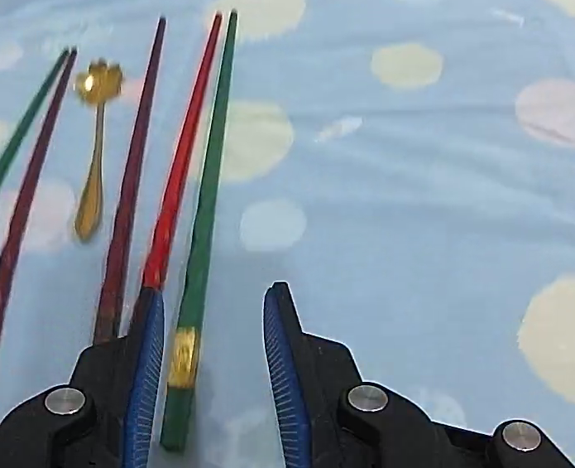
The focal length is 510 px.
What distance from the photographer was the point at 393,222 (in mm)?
185

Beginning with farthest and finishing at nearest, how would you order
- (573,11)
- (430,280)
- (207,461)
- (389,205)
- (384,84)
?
(573,11) → (384,84) → (389,205) → (430,280) → (207,461)

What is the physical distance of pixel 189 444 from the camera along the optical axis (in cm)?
14.5

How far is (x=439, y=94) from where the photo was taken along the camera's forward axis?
220mm

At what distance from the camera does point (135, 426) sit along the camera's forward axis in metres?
0.08

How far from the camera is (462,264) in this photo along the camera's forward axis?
0.559 feet

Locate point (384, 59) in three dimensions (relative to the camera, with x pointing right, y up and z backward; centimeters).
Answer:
(4.9, 8.4, -23.9)

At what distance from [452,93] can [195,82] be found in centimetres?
12.5

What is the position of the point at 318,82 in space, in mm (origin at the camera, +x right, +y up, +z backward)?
(15, 71, -236)

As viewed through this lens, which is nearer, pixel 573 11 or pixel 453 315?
pixel 453 315

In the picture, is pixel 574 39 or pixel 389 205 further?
pixel 574 39

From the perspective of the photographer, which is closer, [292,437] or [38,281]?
[292,437]

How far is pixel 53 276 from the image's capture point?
7.33 inches

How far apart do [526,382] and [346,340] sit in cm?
6.0

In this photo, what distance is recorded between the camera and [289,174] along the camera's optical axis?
20.5 cm

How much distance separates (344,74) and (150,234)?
0.391 feet

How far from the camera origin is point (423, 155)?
20.1 cm

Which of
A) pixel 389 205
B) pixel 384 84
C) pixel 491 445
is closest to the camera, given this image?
pixel 491 445

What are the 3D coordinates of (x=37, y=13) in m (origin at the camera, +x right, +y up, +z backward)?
(-0.186, 0.165, -0.329)

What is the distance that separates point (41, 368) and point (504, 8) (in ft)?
0.94

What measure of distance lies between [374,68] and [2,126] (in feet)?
0.66

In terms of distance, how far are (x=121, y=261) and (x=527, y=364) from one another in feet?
0.48

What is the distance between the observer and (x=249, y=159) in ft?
0.69
